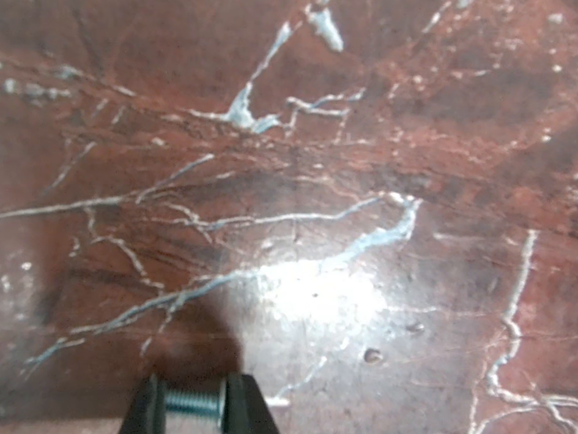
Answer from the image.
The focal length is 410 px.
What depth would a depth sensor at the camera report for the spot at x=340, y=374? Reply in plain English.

The image puts the spot at x=340, y=374 at a depth of 11.2 centimeters.

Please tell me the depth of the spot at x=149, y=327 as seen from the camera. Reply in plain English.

From the lens, the spot at x=149, y=327 is about 9.1 centimeters away.

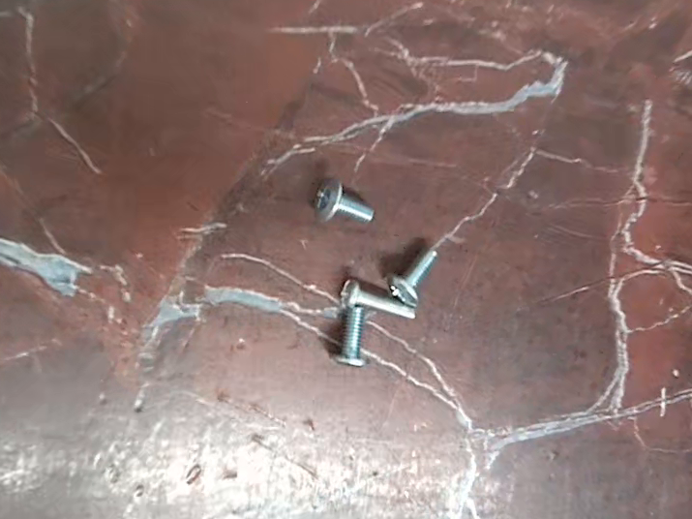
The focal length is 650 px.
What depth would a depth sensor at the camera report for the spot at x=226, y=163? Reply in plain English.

The image puts the spot at x=226, y=163 at a depth of 17.2 centimeters.

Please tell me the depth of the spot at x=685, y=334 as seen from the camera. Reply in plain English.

From the lens, the spot at x=685, y=334 is about 22.7 centimeters away.

